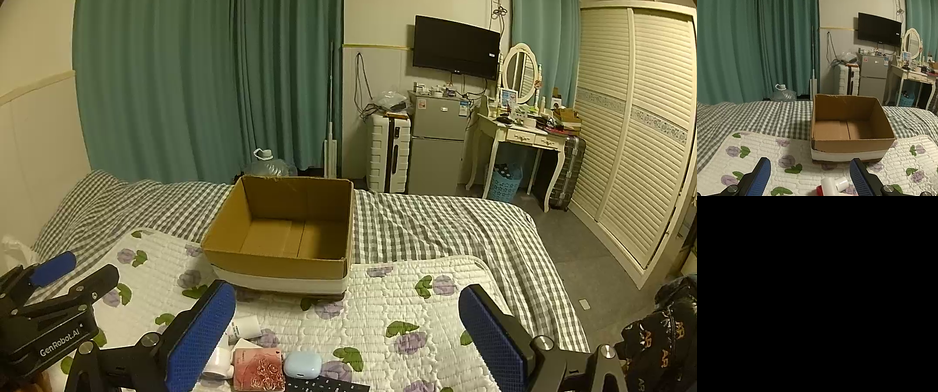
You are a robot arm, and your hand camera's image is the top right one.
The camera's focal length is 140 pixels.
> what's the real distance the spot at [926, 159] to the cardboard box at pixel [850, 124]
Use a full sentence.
Going straight from the spot at [926, 159] to the cardboard box at pixel [850, 124] covers 31.3 centimeters.
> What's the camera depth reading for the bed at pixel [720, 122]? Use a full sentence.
The range from the camera to the bed at pixel [720, 122] is 47.7 centimeters.
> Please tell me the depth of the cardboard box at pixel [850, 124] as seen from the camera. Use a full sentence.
Relative to the camera, the cardboard box at pixel [850, 124] sits at a depth of 50.5 centimeters.
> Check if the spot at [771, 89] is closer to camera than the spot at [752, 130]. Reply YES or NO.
NO
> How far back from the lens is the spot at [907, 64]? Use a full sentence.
The range from the camera to the spot at [907, 64] is 173.7 centimeters.
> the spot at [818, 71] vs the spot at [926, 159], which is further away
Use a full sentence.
Between the spot at [818, 71] and the spot at [926, 159], the more distant from the lens is the spot at [818, 71].
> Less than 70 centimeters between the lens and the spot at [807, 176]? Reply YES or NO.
YES
